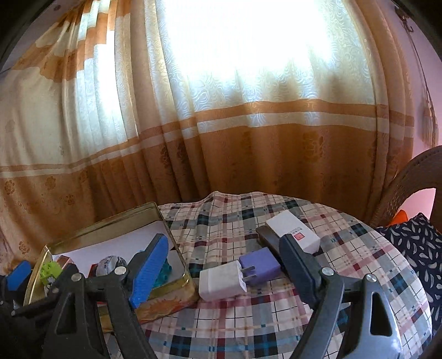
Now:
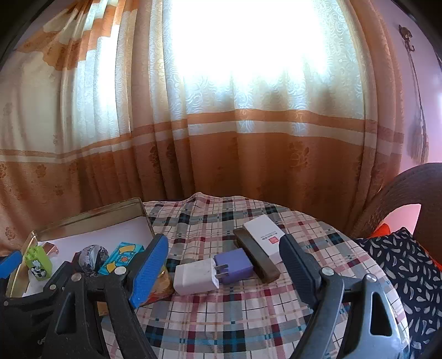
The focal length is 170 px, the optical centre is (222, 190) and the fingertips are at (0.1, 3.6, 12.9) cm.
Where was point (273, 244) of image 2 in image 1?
[298, 240]
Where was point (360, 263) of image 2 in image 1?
[385, 254]
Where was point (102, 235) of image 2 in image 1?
[118, 244]
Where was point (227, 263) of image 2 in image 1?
[254, 264]
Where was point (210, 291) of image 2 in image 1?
[238, 295]
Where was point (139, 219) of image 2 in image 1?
[155, 224]
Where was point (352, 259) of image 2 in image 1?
[377, 250]
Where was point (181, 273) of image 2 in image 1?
[206, 278]
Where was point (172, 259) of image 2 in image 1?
[195, 264]
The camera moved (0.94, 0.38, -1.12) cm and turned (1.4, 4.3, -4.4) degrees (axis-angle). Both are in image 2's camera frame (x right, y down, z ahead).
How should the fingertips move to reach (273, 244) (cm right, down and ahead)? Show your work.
Match in image 1: (298, 240)
Lens distortion: too large to triangulate
Estimated depth ≈ 20.2 cm
Right of the camera ≈ 6.4 cm
Down from the camera ≈ 6.8 cm
From the fingertips = (right, down, depth) − fingertips = (6.4, 6.8, 20.2) − (0.1, 3.6, 12.9) = (6.3, 3.2, 7.3) cm
If I closed now, would that point be between the fingertips? no
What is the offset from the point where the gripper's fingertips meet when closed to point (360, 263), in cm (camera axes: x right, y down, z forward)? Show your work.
Match in image 1: (385, 254)
Lens distortion: too large to triangulate
Estimated depth ≈ 15.2 cm
Right of the camera ≈ 18.1 cm
Down from the camera ≈ 9.6 cm
From the fingertips = (right, down, depth) − fingertips = (18.1, 9.6, 15.2) − (0.1, 3.6, 12.9) = (18.0, 6.0, 2.3) cm
If I closed now, would that point be between the fingertips? no
